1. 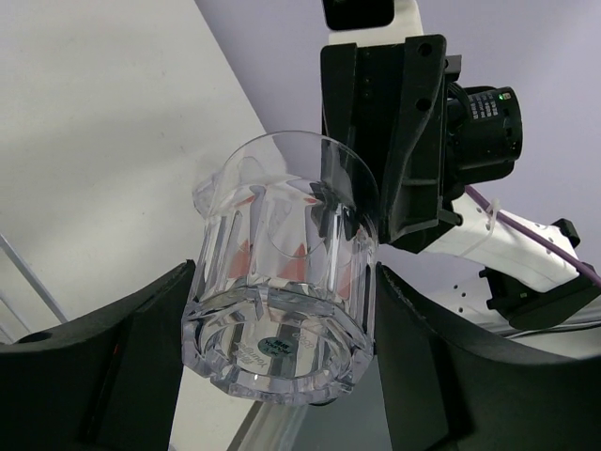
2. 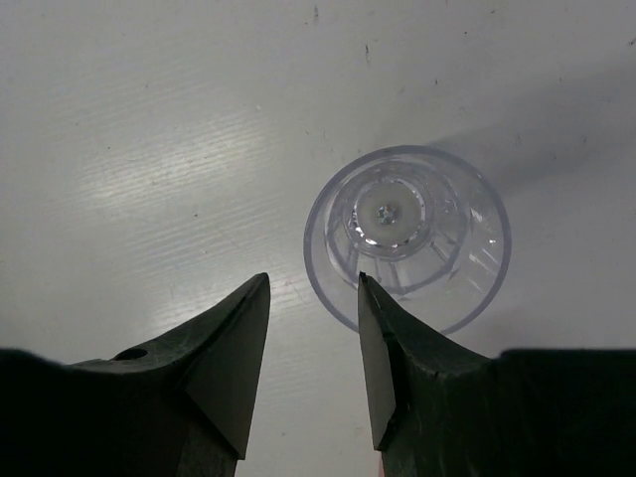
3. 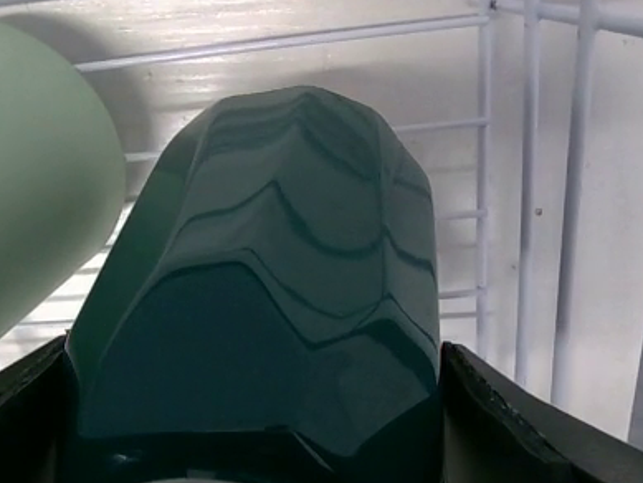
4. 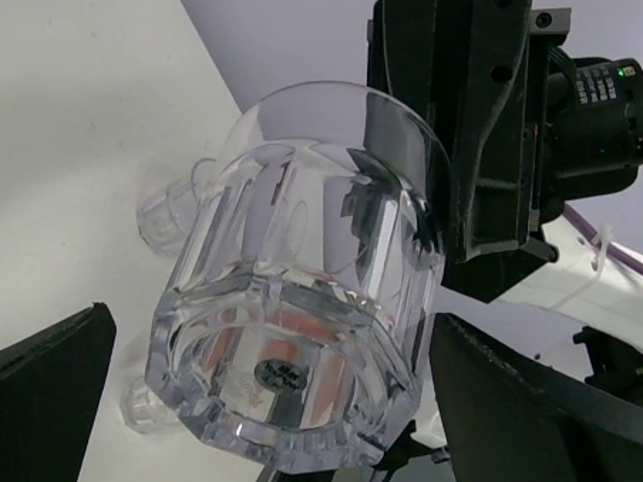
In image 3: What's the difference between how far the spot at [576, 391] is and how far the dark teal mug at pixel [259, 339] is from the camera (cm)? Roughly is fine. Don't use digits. seventeen centimetres
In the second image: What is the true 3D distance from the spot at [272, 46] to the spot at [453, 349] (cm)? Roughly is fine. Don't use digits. twenty-one centimetres
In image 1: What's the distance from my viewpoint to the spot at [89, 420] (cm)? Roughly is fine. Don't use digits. seven centimetres
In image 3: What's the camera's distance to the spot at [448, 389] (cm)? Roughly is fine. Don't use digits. thirteen centimetres
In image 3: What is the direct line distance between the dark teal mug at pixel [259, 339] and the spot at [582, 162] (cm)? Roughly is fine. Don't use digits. seventeen centimetres
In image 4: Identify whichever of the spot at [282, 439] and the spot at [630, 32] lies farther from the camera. the spot at [630, 32]
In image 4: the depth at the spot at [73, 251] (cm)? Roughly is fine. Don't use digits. forty-eight centimetres
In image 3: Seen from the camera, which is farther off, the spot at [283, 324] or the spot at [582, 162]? the spot at [582, 162]
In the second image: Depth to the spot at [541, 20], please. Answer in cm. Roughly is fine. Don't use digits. twenty-one centimetres
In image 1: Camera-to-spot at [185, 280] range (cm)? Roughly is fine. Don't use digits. thirteen centimetres
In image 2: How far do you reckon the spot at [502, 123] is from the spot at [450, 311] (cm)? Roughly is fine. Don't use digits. twelve centimetres
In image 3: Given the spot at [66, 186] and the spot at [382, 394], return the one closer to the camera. the spot at [382, 394]
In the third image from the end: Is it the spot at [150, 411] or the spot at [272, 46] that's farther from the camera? the spot at [272, 46]
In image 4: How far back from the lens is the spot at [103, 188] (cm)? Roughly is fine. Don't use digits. fifty-three centimetres
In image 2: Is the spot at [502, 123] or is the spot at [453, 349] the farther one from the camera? the spot at [502, 123]
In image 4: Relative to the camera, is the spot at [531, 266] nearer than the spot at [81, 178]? yes
